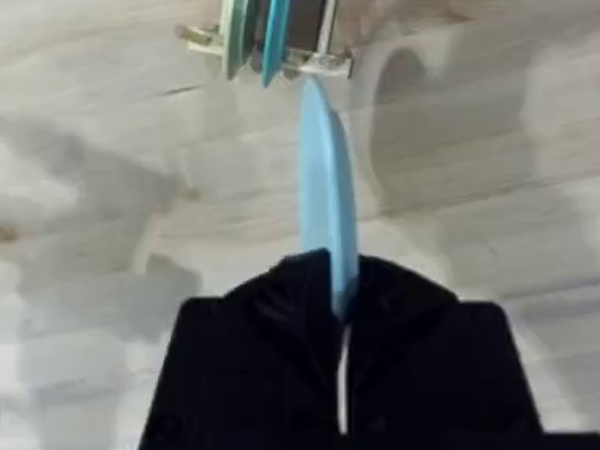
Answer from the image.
Note to self: check how much farther the spot at <133, 294> is from the camera than the teal plate at <281, 7>.
A) 8.5 centimetres
B) 2.0 centimetres
C) 17.8 centimetres
D) 4.1 centimetres
C
Note to self: check how much farther the spot at <71, 357> is from the camera than the spot at <493, 196>.
A) 8.8 centimetres
B) 16.3 centimetres
C) 30.3 centimetres
D) 4.7 centimetres
A
What depth would a depth sensor at the camera report for the spot at <38, 130>?
A) 24.3 centimetres
B) 208.1 centimetres
C) 49.7 centimetres
D) 101.7 centimetres
C
how far apart the spot at <177, 161> and the teal plate at <281, 7>
A) 18.8 centimetres
B) 41.2 centimetres
A
Estimate depth: the spot at <232, 199>.
A) 23.3 centimetres
B) 48.4 centimetres
C) 100.6 centimetres
B
Next, the distance between the spot at <493, 196> and the spot at <38, 130>.
A) 56.5 centimetres
B) 25.4 centimetres
C) 17.0 centimetres
D) 37.9 centimetres
D
Let me know the depth of the spot at <236, 259>.
A) 49.5 centimetres
B) 96.8 centimetres
A
